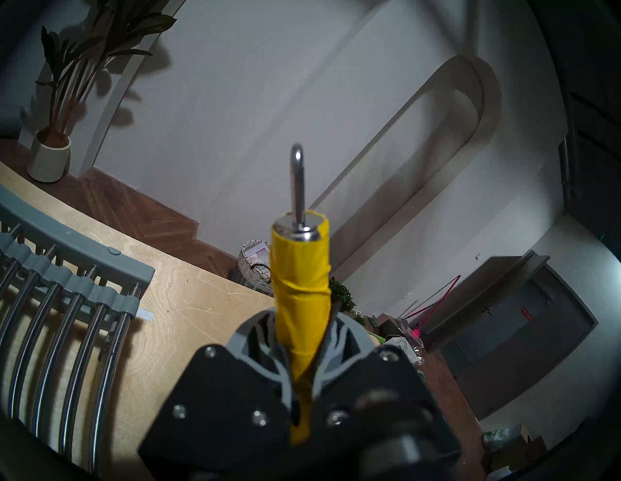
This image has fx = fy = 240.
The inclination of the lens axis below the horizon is 19°.
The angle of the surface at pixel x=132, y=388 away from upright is 90°.
